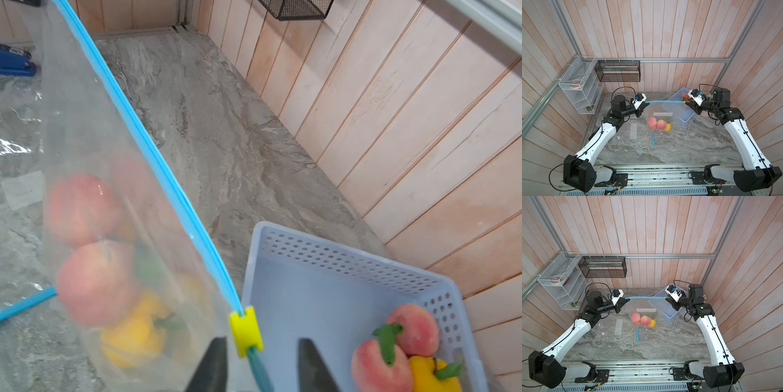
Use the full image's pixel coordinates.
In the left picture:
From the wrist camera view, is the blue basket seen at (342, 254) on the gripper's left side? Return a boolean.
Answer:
False
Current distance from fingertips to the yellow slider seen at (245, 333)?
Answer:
Approx. 1.1 centimetres
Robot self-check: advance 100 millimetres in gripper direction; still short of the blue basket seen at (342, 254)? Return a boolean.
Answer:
True
